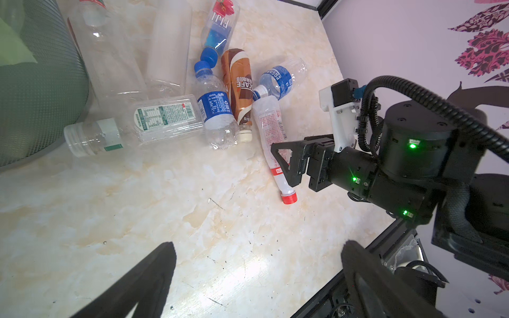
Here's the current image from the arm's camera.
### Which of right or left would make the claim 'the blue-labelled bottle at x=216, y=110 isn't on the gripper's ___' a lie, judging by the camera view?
Left

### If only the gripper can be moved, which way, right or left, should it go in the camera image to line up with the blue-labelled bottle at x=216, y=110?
Left

